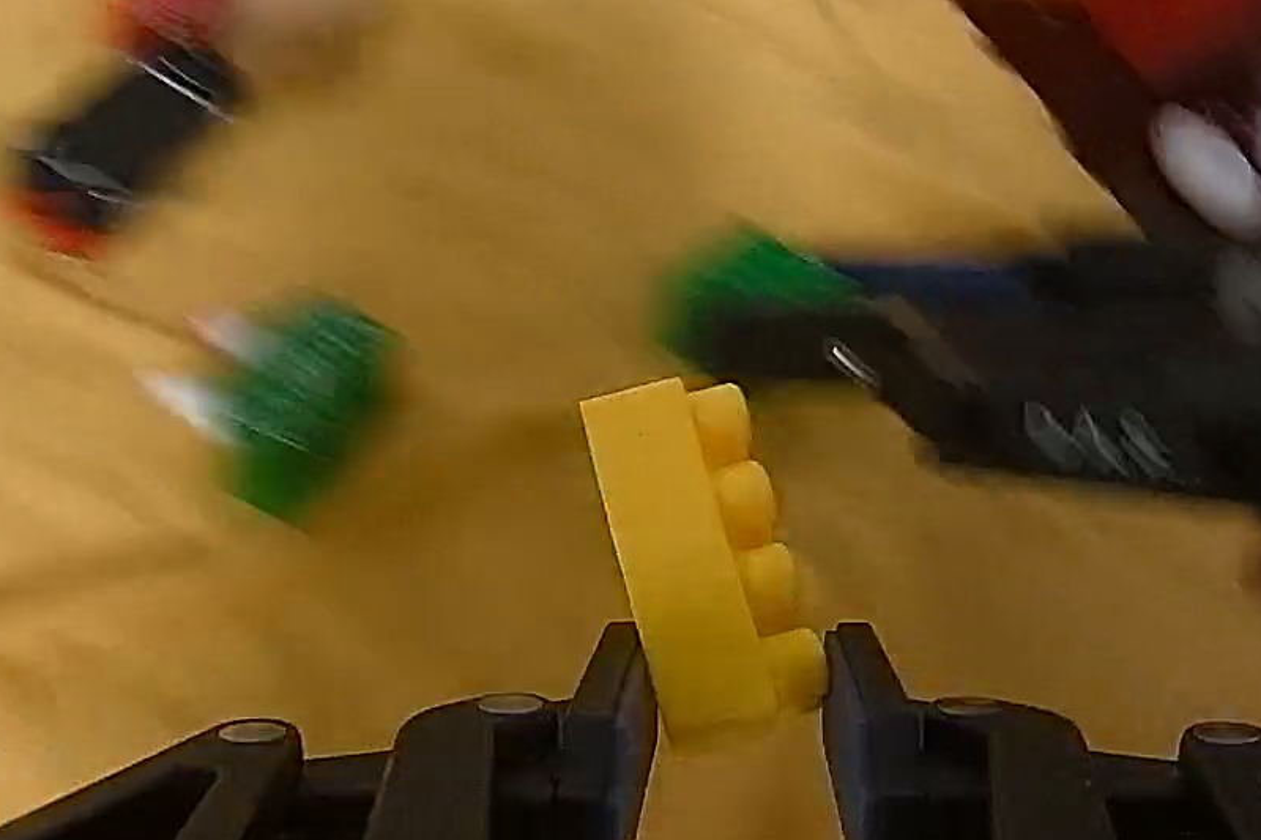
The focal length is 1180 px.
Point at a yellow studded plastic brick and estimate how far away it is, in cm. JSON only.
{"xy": [700, 561], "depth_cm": 14.3}
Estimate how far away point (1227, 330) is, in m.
0.199
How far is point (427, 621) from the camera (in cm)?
20.9
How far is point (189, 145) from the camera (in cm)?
22.7
